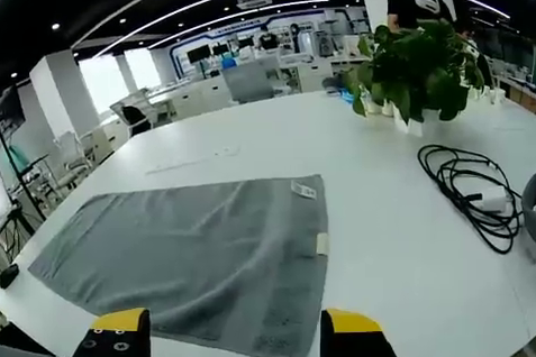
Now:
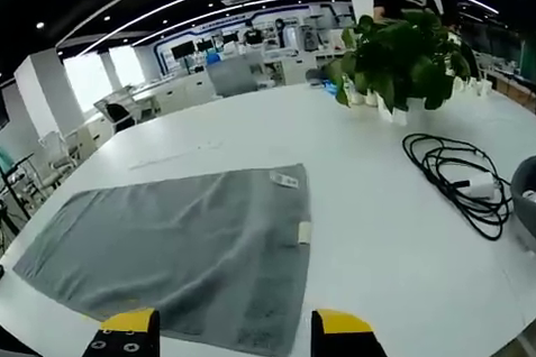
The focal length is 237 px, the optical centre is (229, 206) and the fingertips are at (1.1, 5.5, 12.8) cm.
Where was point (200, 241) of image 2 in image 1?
[219, 249]
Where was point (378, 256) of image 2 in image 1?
[391, 267]
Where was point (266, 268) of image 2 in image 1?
[284, 278]
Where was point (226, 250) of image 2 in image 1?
[245, 260]
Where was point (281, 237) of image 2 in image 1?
[299, 247]
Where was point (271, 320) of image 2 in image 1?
[288, 328]
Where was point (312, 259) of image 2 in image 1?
[330, 270]
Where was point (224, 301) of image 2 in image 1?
[242, 309]
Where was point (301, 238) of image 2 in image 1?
[319, 249]
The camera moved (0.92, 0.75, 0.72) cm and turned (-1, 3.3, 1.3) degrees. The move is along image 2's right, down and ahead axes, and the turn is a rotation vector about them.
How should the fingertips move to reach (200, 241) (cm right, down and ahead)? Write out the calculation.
Match in image 1: (219, 249)
Lens distortion: small
Without the rotation = (219, 249) rotated by (1, -3.3, -1.3) degrees = (206, 245)
Parallax in x = 206 - 200 = 6 px, too small to triangulate
Estimated depth ≈ 34.5 cm
Right of the camera = (x - centre x) * depth / focal length = (200 - 229) * 34.5 / 237 = -4.2 cm
Down from the camera = (y - centre y) * depth / focal length = (241 - 206) * 34.5 / 237 = 5.1 cm
From the fingertips = (right, down, depth) - fingertips = (-4.2, 5.1, 34.5) - (1.1, 5.5, 12.8) = (-5.3, -0.4, 21.7) cm
If I closed now, would that point be between the fingertips? no
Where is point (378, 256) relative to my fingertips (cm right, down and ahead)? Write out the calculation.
Match in image 1: (391, 267)
Lens distortion: too large to triangulate
Estimated depth ≈ 23.8 cm
Right of the camera ≈ 17.8 cm
Down from the camera ≈ 6.0 cm
From the fingertips = (right, down, depth) - fingertips = (17.8, 6.0, 23.8) - (1.1, 5.5, 12.8) = (16.7, 0.5, 11.0) cm
If I closed now, would that point be between the fingertips? no
